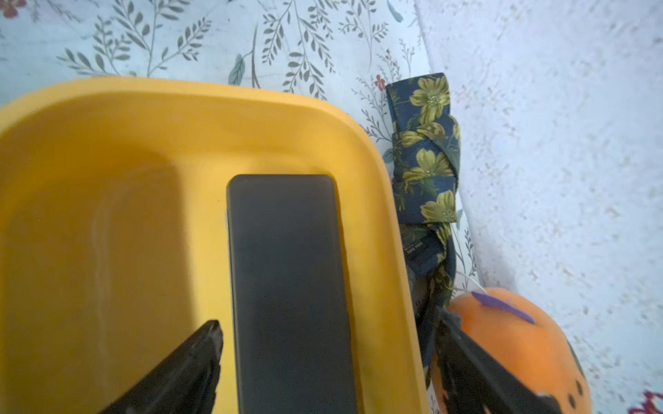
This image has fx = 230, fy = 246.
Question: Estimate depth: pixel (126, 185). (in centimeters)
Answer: About 12.8 centimeters.

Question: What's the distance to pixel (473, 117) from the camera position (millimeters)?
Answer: About 291 millimeters.

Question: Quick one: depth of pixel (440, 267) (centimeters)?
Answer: About 19.0 centimeters.

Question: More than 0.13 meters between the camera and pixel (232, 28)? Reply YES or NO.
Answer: YES.

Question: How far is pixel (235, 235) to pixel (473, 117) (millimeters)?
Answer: About 307 millimeters.

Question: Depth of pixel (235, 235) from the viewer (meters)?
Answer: About 0.129 meters.

